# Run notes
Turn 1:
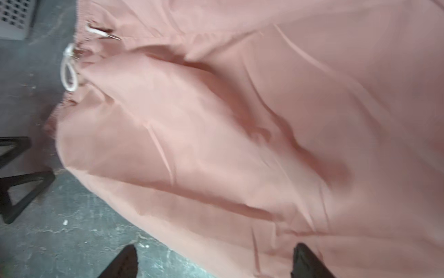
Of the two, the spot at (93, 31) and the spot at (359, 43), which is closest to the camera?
the spot at (359, 43)

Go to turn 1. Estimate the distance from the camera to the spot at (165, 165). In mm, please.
263 mm

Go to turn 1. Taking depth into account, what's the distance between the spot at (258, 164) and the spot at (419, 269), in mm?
130 mm

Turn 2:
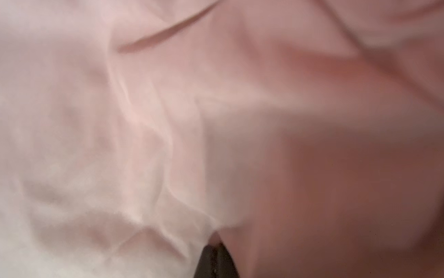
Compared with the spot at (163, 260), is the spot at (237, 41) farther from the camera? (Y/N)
N

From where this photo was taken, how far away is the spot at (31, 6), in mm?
100 mm

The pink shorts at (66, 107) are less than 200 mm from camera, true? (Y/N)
Y

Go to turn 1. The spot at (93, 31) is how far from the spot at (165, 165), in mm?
214 mm

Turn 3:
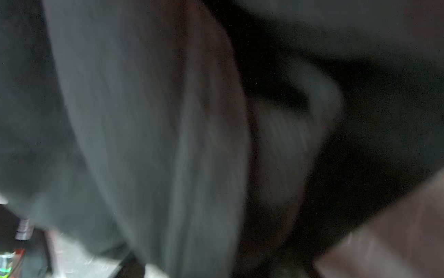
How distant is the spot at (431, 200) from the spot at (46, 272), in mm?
393 mm

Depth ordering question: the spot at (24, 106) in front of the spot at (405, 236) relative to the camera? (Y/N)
Y

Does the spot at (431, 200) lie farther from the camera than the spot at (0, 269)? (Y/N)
N

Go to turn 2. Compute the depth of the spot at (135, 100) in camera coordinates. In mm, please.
92 mm

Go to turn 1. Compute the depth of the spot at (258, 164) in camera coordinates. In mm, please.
217 mm

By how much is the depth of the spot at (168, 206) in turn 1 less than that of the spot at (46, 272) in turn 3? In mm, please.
66 mm

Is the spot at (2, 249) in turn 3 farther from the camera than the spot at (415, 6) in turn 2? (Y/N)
Y

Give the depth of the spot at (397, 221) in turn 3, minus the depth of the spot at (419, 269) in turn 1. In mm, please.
-32 mm

